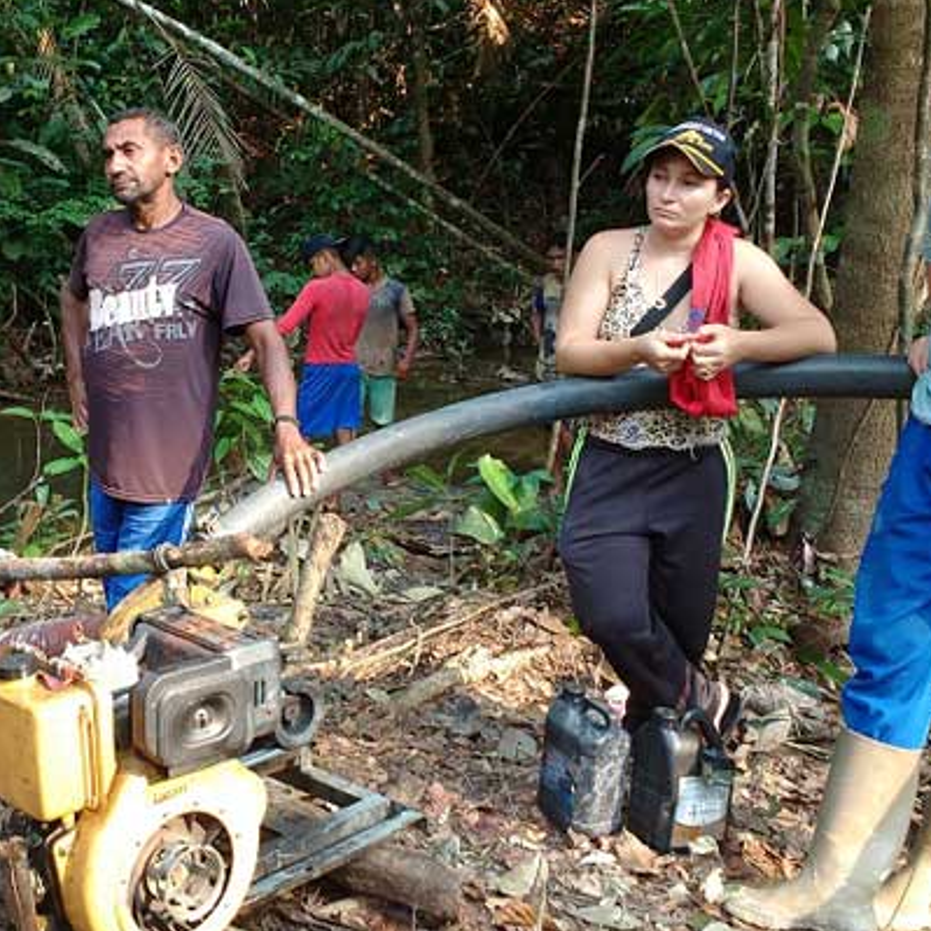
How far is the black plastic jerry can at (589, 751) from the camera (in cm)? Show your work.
Opposite edges: (586, 689), (570, 834)
Actual size ≈ 36.3 cm
Apparent size = √((586 - 570)² + (834 - 689)²) = 146 px
Focal length ≈ 1260 px
Depth = focal length × actual size / apparent size = 1260 × 36.3 / 146 = 313.3 cm
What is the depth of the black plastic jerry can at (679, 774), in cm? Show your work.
Opposite edges: (669, 711), (669, 854)
Actual size ≈ 35.1 cm
Apparent size = 854 - 711 = 143 px
Depth = focal length × actual size / apparent size = 1260 × 35.1 / 143 = 309.3 cm
